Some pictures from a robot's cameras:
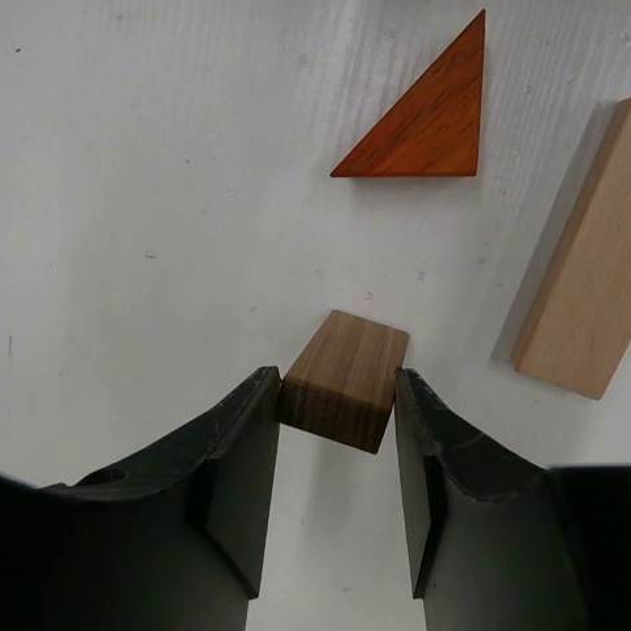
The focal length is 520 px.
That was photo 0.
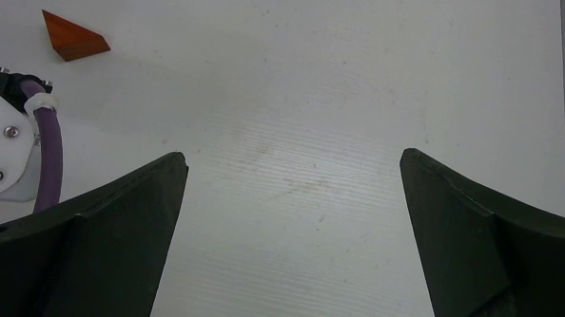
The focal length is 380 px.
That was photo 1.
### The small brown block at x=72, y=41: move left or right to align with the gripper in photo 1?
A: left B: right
B

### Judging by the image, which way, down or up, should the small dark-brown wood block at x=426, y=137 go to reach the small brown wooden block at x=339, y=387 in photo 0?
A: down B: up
A

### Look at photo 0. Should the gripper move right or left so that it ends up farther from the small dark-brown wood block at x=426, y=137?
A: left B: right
A

